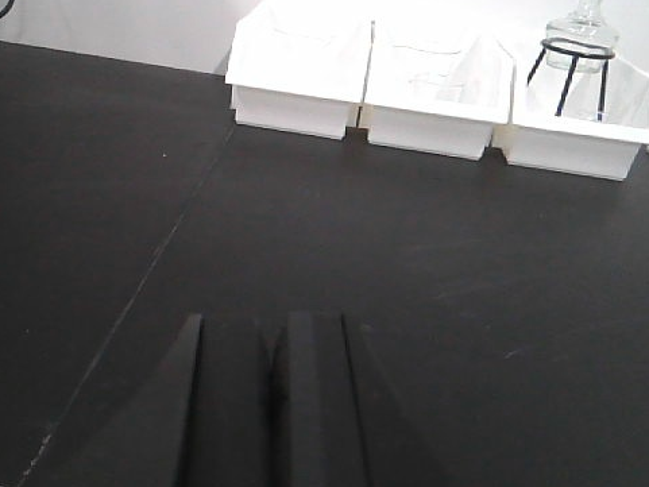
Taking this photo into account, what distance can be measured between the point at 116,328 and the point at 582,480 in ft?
0.903

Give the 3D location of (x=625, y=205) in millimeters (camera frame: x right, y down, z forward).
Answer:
(312, -41, 729)

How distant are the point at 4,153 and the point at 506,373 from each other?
0.483 m

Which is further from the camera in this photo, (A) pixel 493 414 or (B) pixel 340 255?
(B) pixel 340 255

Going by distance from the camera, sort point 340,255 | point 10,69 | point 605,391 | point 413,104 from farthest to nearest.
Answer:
point 10,69 > point 413,104 > point 340,255 > point 605,391

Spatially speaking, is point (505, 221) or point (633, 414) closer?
point (633, 414)

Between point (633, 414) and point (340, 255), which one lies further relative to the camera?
point (340, 255)

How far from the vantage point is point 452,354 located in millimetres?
451

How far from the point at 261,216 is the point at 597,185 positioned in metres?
0.408

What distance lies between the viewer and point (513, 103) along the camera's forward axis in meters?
0.758

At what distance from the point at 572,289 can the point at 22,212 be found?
0.441 meters

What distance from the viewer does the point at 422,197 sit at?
668 mm

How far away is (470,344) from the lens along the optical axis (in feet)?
1.520

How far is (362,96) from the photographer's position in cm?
75.9

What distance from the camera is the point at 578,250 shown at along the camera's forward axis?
2.022ft

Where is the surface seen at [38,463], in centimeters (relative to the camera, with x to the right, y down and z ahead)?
(-13.7, 10.5, 32.1)

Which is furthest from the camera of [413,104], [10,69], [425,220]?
[10,69]

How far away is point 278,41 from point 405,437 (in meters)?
0.806

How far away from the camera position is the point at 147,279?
466 mm

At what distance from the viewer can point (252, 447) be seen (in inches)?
3.41

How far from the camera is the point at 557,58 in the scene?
2.622 feet

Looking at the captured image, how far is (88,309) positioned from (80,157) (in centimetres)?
25.3

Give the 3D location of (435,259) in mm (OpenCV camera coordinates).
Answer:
(90, 13, 559)
